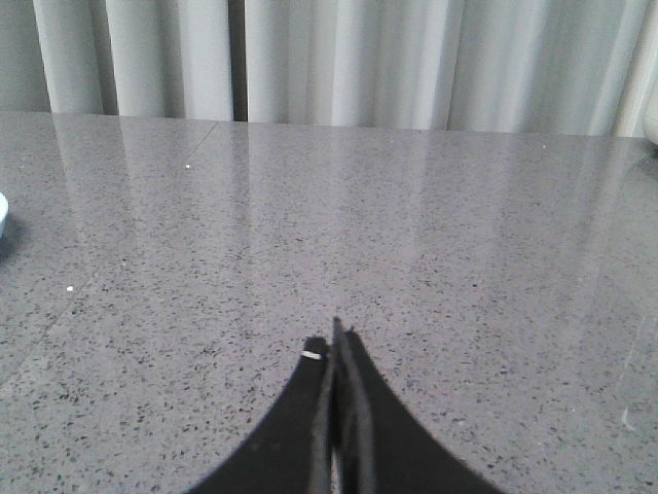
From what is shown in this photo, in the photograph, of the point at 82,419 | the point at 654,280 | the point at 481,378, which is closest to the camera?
the point at 82,419

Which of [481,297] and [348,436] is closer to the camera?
[348,436]

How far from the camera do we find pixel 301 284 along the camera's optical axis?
1.029 feet

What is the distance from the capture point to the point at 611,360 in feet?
0.85

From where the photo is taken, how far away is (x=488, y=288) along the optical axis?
0.32m

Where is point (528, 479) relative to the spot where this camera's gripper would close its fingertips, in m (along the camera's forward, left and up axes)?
(0.077, -0.074, -0.060)

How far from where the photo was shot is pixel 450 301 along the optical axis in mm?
304

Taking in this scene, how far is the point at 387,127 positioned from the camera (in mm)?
712

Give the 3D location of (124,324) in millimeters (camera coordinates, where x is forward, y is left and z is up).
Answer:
(270, 106, -47)

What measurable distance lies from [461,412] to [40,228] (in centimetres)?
31.2

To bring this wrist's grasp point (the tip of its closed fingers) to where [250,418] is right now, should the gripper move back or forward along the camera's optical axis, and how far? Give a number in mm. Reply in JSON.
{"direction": "forward", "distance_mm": 99}

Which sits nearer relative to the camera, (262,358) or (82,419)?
(82,419)

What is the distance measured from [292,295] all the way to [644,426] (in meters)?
0.18

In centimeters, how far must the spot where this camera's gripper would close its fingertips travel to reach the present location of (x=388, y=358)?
14.4

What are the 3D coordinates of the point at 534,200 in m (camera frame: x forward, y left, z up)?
(0.466, -0.191, 0.032)

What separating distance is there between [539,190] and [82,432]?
0.43 metres

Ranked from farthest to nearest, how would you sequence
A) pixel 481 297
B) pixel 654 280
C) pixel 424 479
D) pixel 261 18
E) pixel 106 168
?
pixel 261 18 → pixel 106 168 → pixel 654 280 → pixel 481 297 → pixel 424 479

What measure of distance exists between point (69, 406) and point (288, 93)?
54.2 centimetres

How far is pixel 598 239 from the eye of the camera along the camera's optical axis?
394 millimetres

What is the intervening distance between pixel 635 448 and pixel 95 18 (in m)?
0.71

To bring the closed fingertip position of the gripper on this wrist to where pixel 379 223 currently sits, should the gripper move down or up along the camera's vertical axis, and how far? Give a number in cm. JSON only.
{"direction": "up", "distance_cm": 4.1}

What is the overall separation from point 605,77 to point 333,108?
36.0 centimetres

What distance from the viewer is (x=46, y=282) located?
304 mm

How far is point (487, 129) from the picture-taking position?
71.3cm

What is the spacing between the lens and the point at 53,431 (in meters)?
0.20

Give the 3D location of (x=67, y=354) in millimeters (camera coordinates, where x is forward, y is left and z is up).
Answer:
(247, 125, -58)

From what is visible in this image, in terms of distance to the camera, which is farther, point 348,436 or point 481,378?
point 481,378
